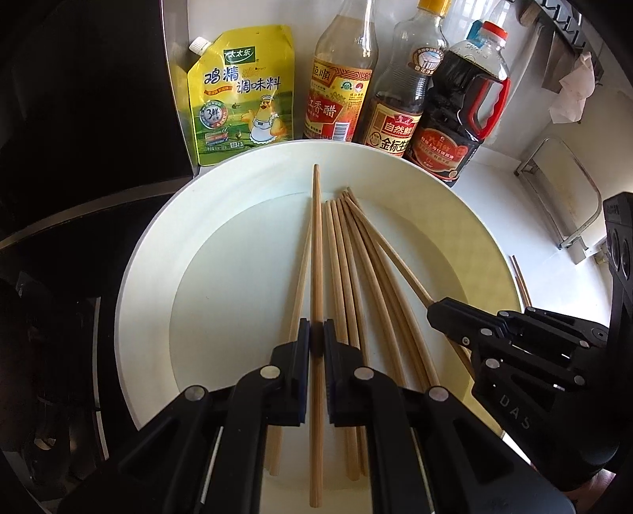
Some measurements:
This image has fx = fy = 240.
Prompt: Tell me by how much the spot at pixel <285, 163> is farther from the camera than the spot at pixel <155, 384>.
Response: Around 8.3 cm.

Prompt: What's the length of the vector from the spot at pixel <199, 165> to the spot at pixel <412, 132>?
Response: Around 27.2 cm.

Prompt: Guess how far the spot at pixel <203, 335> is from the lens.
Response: Around 16.0 cm.

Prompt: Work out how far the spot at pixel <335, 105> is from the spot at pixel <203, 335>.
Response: Around 24.6 cm.

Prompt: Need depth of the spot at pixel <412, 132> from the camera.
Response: Around 24.8 cm.

